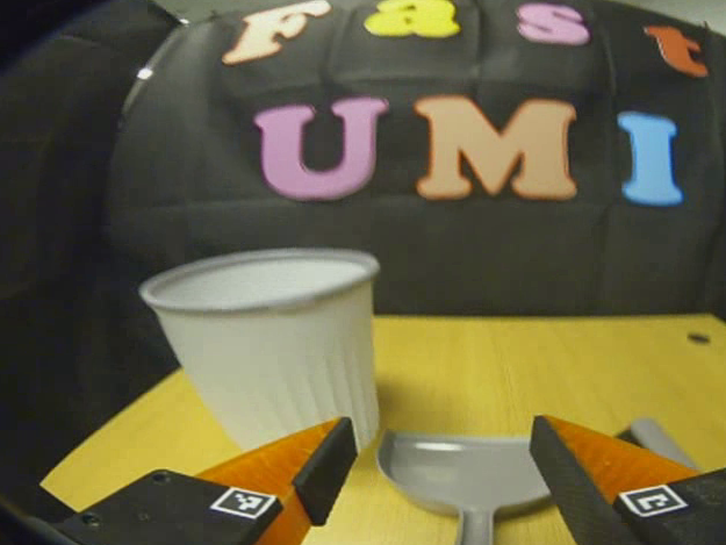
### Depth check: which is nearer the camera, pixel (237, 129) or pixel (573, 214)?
Pixel (573, 214).

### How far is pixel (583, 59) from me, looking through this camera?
Roughly 0.507m.

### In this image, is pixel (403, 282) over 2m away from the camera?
No.

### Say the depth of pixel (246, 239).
Roughly 0.758m.

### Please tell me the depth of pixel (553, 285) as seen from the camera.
Roughly 0.618m.

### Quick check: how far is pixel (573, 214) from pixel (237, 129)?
Roughly 0.710m.

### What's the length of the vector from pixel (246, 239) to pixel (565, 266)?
Roughly 0.642m.

